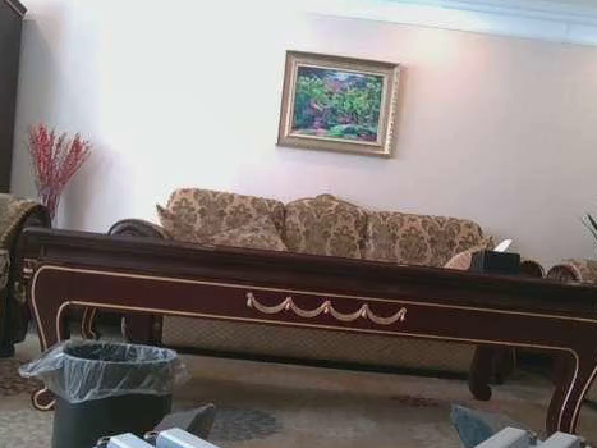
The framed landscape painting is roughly 2.5 feet across.
